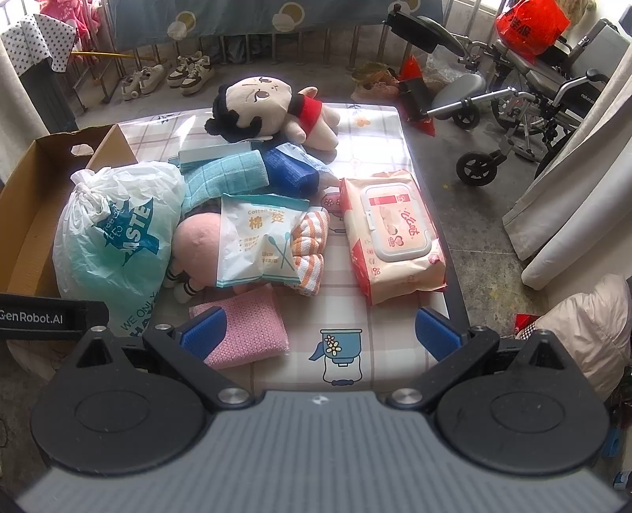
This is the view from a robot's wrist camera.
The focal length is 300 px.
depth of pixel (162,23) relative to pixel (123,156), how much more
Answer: Around 682 mm, I think.
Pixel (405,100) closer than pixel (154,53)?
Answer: Yep
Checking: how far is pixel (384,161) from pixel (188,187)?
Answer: Roughly 342 mm.
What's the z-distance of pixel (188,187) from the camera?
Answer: Looks like 389 mm.
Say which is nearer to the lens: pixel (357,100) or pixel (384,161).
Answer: Pixel (384,161) is the nearer one.
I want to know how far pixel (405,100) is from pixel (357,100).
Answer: I get 500 mm.
